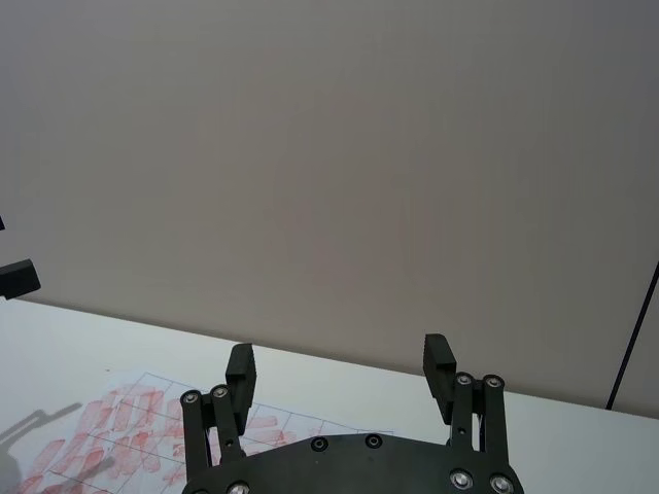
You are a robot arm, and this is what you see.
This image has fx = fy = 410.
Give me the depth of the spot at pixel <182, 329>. 20 inches.
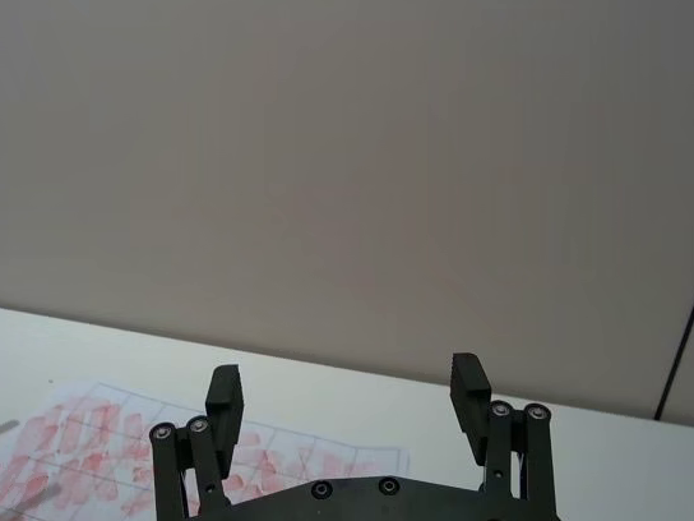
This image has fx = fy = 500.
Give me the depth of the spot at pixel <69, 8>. 15 inches.
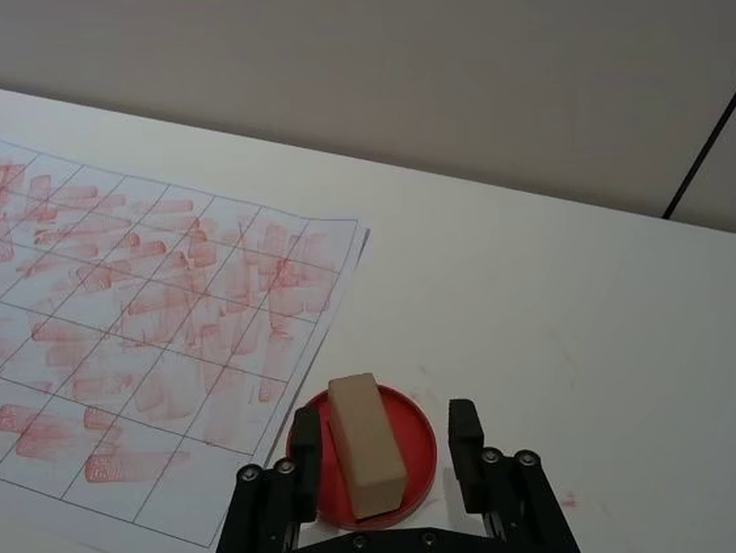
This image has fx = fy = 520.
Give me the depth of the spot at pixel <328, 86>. 14 inches.
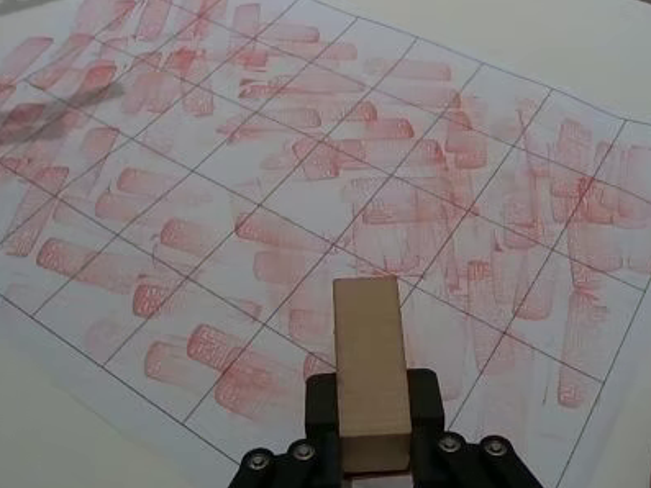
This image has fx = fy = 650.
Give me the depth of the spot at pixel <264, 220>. 9 inches.
